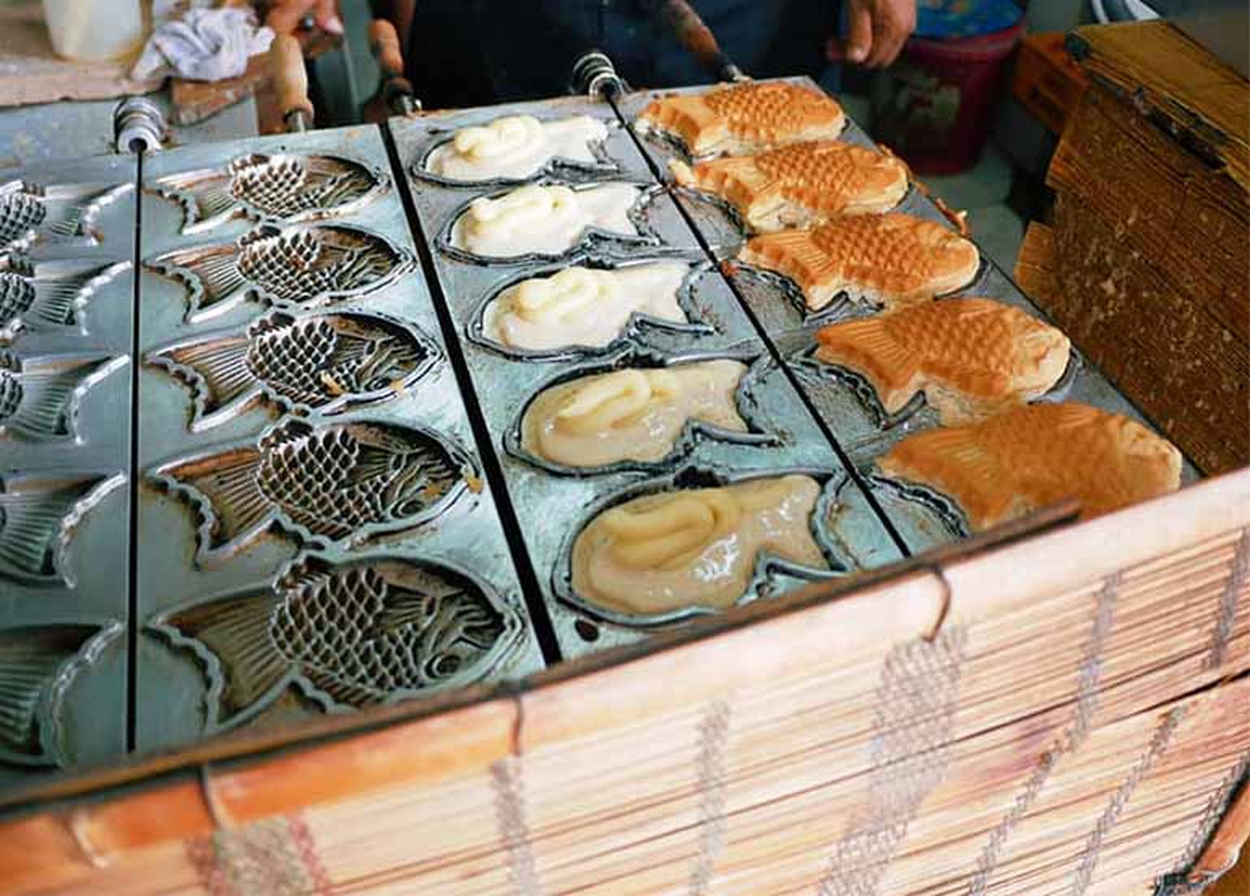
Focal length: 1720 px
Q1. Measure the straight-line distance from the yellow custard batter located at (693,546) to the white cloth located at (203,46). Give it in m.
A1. about 0.758 m

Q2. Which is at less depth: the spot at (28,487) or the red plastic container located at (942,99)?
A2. the spot at (28,487)

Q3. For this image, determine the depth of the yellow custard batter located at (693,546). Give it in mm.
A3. about 734 mm

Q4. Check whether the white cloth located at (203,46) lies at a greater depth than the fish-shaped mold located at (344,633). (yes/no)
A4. yes

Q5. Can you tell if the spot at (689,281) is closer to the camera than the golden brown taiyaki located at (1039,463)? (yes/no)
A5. no

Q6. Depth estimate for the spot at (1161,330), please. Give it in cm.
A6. about 117.4 cm

